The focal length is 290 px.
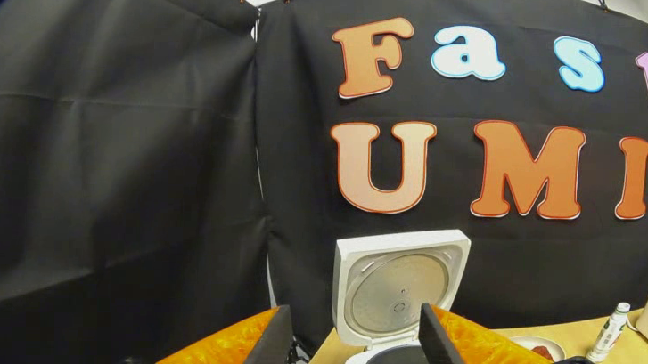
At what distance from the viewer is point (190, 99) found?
2.397 feet

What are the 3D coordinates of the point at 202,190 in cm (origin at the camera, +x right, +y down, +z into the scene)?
(-35.1, 2.6, 77.1)

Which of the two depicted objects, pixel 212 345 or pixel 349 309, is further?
pixel 349 309

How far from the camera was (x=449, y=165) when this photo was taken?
76.9 centimetres

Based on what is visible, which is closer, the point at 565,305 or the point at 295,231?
the point at 565,305

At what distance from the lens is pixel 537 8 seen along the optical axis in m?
0.59

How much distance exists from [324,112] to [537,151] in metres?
0.70

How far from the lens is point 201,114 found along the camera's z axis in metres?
0.78

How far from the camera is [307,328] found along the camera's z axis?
101.8cm

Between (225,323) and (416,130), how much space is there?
0.91 m

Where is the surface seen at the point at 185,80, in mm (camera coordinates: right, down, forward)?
(-405, -334, 710)

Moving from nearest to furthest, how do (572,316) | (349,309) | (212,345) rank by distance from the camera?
(212,345), (349,309), (572,316)

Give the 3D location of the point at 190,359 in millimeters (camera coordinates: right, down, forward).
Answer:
(-57, 79, 85)

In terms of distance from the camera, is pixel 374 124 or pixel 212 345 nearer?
pixel 212 345

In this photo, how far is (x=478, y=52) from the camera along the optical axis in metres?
0.71

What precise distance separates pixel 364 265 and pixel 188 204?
1.810ft

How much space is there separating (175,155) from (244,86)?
0.44 meters

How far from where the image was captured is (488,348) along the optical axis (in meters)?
0.08

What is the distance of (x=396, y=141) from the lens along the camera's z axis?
844 mm

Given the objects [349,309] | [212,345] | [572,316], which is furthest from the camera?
[572,316]

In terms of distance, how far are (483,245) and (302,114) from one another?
0.77 metres

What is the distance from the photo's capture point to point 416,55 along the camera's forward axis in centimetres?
80.5

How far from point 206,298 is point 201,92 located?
2.276 ft
